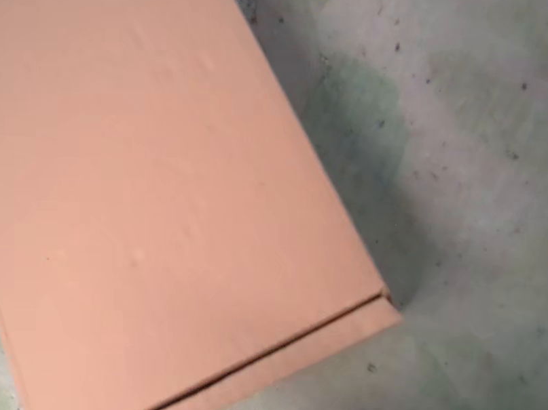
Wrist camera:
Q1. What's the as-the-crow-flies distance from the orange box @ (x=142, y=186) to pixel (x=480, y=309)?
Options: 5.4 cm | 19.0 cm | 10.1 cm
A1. 10.1 cm

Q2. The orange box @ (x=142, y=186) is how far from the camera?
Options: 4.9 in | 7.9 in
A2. 4.9 in

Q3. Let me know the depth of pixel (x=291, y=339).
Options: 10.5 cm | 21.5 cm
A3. 10.5 cm

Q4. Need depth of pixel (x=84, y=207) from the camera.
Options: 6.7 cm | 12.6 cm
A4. 12.6 cm

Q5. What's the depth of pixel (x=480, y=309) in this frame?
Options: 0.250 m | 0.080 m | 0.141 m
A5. 0.141 m

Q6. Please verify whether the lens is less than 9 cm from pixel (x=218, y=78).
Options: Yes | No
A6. No

